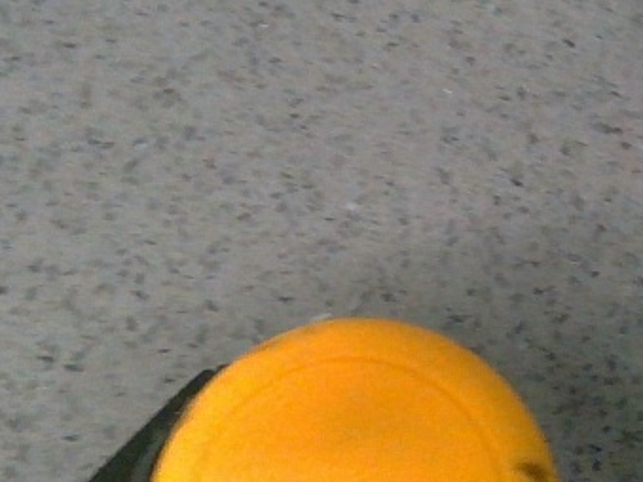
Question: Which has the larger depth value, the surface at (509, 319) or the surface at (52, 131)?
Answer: The surface at (52, 131)

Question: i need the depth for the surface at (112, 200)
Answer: 17.6 cm

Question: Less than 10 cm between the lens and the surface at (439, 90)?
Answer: No

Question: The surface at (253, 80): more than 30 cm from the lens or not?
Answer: No

